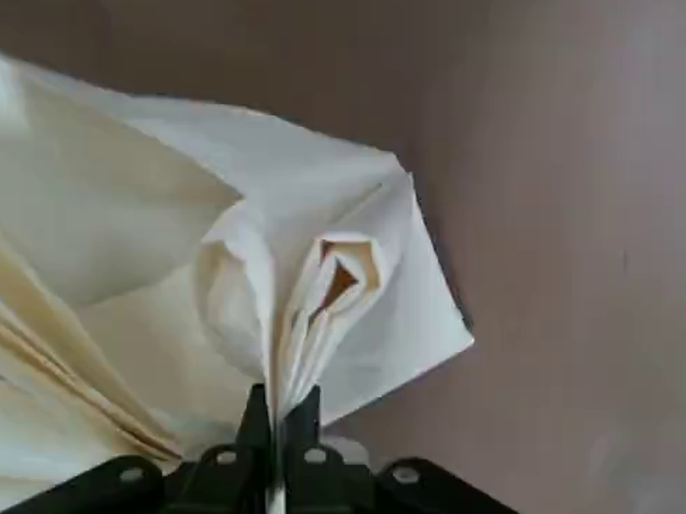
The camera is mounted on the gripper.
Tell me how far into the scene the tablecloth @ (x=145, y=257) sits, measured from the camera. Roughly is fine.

25 centimeters

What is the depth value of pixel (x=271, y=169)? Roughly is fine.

19 centimeters

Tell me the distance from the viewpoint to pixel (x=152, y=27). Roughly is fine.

25 centimeters

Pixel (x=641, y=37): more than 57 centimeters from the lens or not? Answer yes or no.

no

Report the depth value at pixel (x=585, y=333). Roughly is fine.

43 centimeters

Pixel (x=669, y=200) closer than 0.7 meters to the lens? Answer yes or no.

yes

